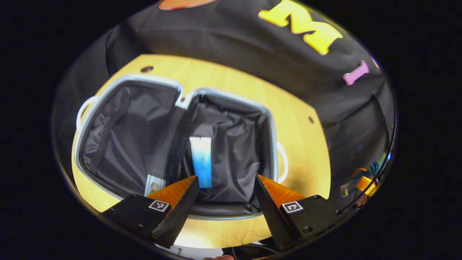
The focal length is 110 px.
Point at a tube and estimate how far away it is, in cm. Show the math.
Location: (201, 160)
Edges: (192, 162), (211, 162)
Apparent size = 211 − 192 = 19 px
Physical size ≈ 3.8 cm
Distance = focal length × physical size / apparent size = 110 × 3.8 / 19 = 22.0 cm
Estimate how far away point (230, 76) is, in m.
0.409
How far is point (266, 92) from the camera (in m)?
0.448
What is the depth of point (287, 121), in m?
0.422
